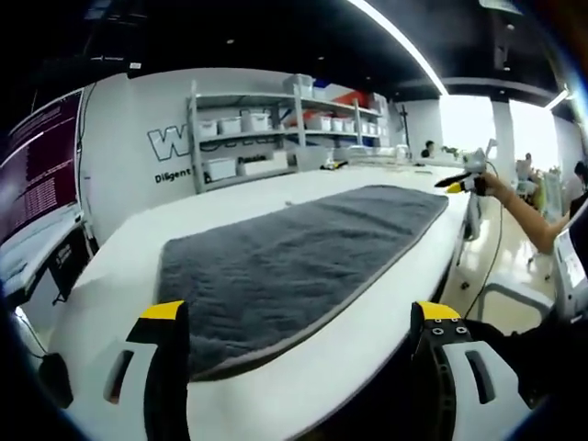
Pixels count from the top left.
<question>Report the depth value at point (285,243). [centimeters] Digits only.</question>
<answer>31.3</answer>
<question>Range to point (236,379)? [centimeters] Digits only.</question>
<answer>10.4</answer>
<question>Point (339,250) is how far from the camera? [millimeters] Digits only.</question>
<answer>273</answer>
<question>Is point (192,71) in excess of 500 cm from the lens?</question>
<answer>no</answer>
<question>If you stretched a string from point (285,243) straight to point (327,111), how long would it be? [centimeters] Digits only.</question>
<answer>404.0</answer>
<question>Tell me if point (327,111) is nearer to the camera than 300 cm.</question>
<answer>no</answer>
